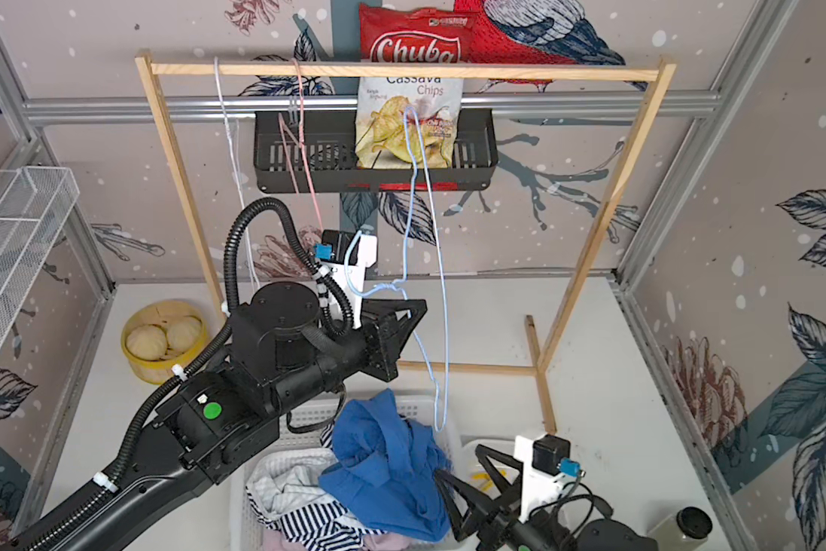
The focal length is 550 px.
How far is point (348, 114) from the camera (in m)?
0.917
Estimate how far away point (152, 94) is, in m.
0.660
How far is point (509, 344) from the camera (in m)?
1.132
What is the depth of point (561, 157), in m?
1.092
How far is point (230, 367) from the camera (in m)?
0.502
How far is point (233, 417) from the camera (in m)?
0.453
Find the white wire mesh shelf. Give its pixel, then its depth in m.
(19, 236), 0.874 m
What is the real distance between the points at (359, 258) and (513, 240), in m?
0.827
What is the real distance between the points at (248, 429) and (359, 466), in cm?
37.1
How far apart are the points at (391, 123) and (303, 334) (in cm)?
58.0
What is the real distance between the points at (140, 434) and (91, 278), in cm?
89.8
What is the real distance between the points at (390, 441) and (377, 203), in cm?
56.4
